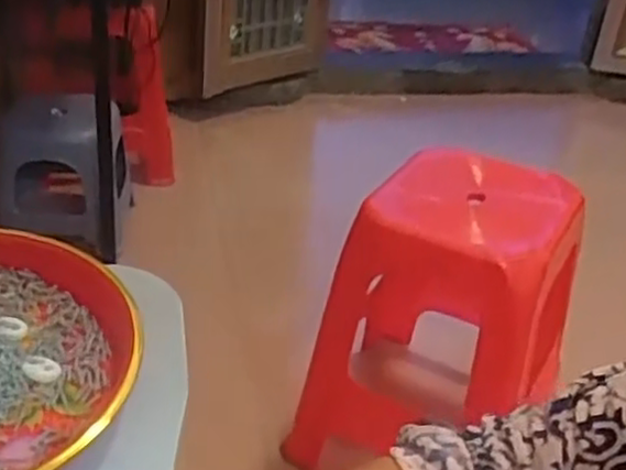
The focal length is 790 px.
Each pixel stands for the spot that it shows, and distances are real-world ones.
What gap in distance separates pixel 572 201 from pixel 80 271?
92.8 cm

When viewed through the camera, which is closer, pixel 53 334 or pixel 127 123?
pixel 53 334

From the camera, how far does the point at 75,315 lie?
457 millimetres

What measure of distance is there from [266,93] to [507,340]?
5.900ft

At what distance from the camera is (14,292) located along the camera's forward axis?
0.472m

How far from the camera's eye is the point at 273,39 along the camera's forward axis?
2810mm

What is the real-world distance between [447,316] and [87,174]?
93.2 centimetres

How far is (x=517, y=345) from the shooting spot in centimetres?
135.3

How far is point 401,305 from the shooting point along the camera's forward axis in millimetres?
1554

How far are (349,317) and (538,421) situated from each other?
1.112 meters

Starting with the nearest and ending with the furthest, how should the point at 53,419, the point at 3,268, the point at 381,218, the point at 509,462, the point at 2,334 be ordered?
the point at 509,462 < the point at 53,419 < the point at 2,334 < the point at 3,268 < the point at 381,218

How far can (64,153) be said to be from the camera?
6.004ft

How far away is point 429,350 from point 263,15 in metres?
1.513

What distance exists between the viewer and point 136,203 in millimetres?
2265

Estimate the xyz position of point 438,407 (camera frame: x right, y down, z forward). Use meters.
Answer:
(0.241, 0.337, 1.597)

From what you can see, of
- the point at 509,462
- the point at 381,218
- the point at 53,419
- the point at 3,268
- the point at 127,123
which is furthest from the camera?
the point at 127,123

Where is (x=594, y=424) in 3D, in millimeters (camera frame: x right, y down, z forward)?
(109, 74, 327)

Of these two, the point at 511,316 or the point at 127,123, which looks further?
the point at 127,123

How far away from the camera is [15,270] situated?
0.484m

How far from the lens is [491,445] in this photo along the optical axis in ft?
1.155

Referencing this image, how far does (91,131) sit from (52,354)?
1.461 meters

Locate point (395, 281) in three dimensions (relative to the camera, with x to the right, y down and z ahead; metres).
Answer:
(0.146, 0.083, 1.459)
